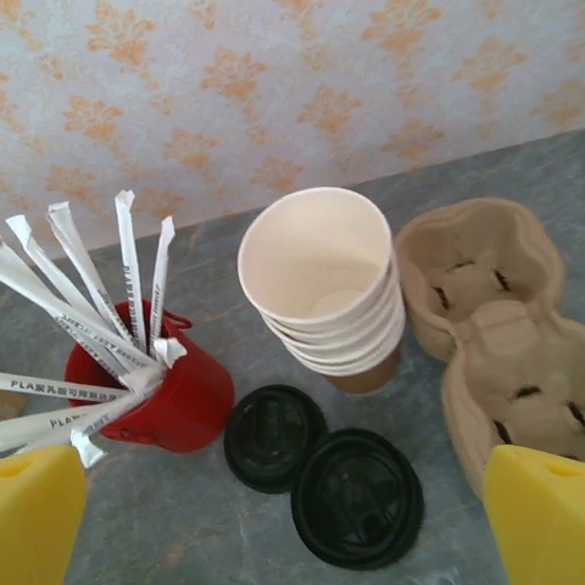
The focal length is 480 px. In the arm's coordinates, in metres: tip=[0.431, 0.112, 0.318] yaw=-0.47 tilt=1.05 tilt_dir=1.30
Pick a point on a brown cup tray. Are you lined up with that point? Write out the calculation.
Brown cup tray: at (522, 352)
Going straight down, the gripper lands at: (418, 555)
Offset right in the image ≈ 0.087 m
Offset up in the image ≈ 0.103 m
Image right, in the arm's axes = (cos(yaw), sin(yaw)) = (cos(-0.47), sin(-0.47)) = (0.892, -0.453)
Image up, in the arm's axes = (-sin(yaw), cos(yaw)) = (0.453, 0.892)
Move = offset right × image right + offset up × image up = 0.087 × (0.892, -0.453) + 0.103 × (0.453, 0.892) = (0.124, 0.052) m
Goal = tip + move = (0.431, 0.112) + (0.124, 0.052) = (0.555, 0.164) m
Length of the move = √(0.124² + 0.052²) = 0.134 m
Lined up (within 0.02 m)? 0.134 ≥ 0.02, so no
